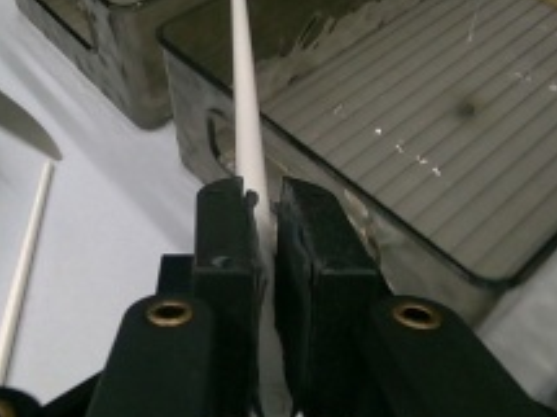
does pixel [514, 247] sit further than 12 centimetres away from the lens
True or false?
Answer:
true
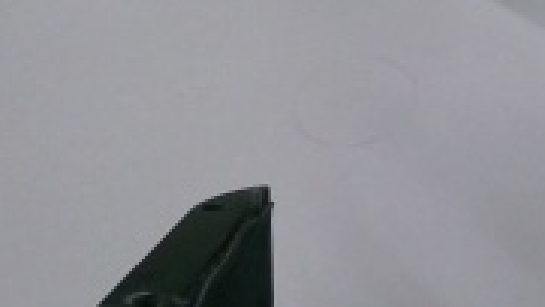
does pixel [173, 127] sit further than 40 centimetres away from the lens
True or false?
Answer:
false
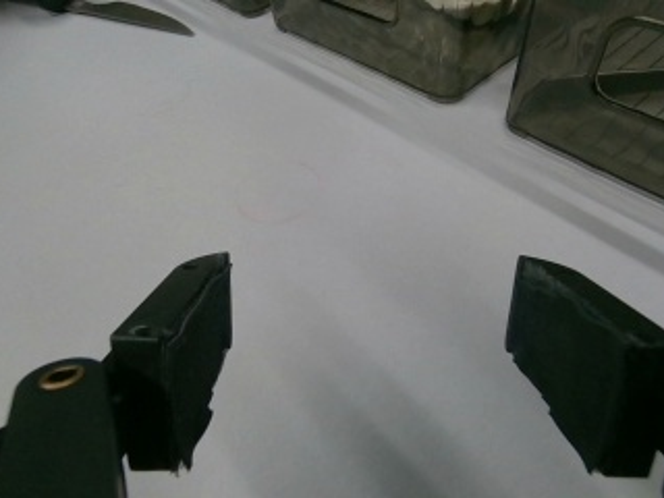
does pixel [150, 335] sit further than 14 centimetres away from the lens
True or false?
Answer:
false
